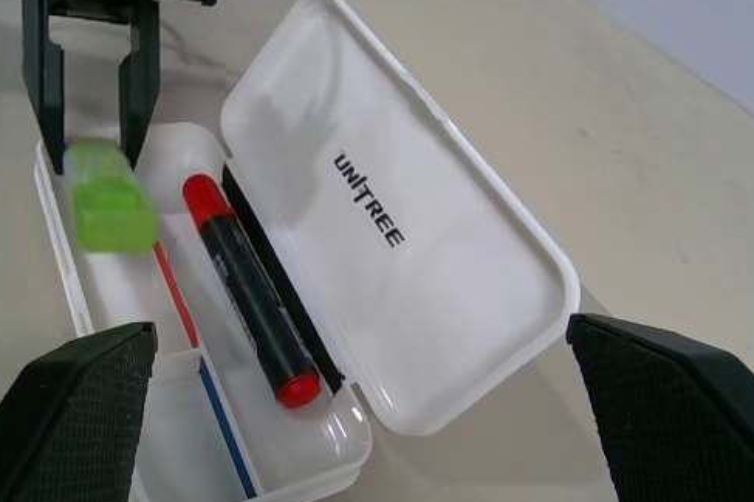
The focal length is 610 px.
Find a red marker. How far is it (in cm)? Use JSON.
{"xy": [288, 369], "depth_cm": 22.8}
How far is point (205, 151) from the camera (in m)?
0.32
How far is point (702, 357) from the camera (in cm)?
7.3
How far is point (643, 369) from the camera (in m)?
0.08
